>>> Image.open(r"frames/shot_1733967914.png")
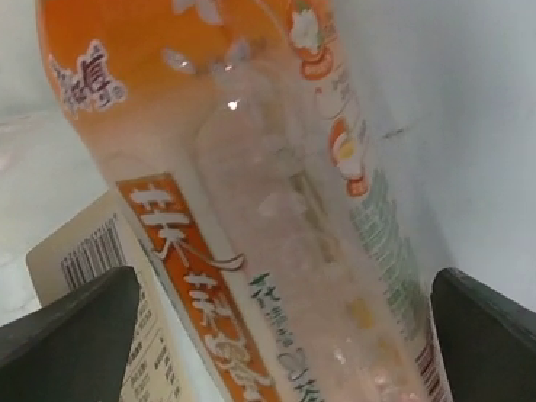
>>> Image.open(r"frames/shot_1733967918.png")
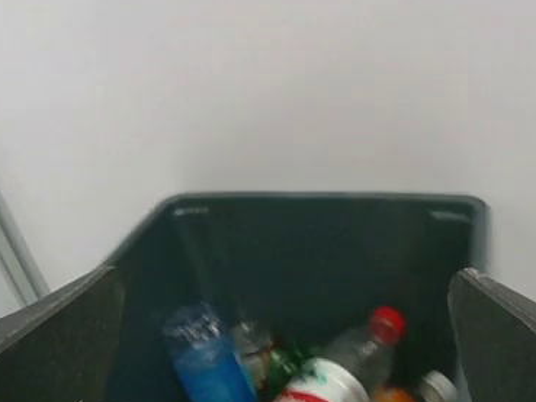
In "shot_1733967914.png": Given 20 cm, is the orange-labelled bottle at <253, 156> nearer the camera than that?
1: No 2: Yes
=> 2
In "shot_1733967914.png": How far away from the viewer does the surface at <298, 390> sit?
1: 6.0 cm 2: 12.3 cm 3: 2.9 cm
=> 2
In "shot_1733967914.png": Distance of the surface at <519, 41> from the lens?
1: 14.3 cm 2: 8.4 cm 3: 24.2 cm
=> 1
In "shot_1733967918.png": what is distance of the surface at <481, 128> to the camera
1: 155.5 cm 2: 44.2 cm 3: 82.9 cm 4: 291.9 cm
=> 2
